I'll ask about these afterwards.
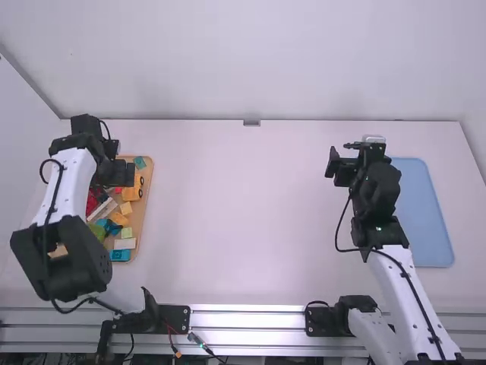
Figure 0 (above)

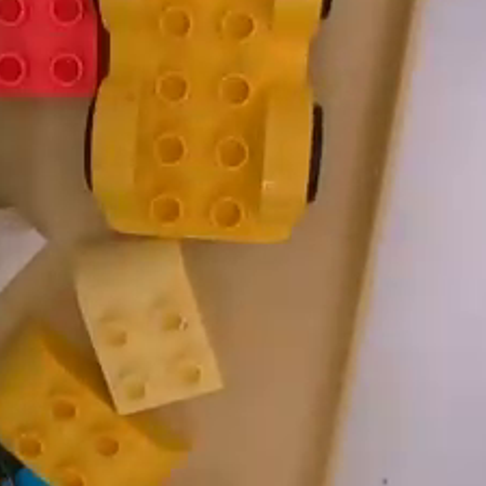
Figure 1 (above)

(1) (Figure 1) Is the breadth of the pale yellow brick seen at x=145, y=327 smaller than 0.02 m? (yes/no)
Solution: no
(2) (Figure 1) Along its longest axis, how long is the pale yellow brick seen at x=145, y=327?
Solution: 0.047 m
